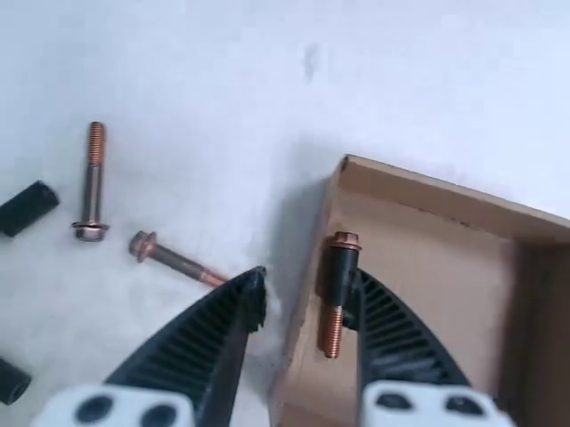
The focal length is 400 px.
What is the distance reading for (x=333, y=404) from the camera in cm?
23.7

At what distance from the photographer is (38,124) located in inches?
9.71

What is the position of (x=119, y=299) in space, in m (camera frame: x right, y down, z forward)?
(-0.102, 0.050, 0.237)

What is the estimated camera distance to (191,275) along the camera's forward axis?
0.769ft

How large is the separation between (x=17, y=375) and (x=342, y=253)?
0.190 meters

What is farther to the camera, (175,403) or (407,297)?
(407,297)

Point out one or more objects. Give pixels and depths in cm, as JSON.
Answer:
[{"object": "sleeve", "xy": [337, 278], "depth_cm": 23.1}]

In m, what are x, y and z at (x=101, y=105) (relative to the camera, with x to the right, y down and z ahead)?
(-0.119, -0.067, 0.250)

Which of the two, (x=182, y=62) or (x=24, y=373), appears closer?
(x=24, y=373)

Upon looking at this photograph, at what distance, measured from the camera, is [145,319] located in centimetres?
23.7

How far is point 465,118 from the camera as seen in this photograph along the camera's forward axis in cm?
26.6

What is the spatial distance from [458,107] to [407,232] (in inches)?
3.61

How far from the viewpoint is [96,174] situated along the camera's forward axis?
0.775ft

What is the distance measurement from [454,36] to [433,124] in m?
0.063

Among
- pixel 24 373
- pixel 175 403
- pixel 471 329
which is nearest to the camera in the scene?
pixel 175 403

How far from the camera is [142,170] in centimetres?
24.7

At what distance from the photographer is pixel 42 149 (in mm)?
245

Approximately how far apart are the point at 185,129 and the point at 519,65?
227 millimetres
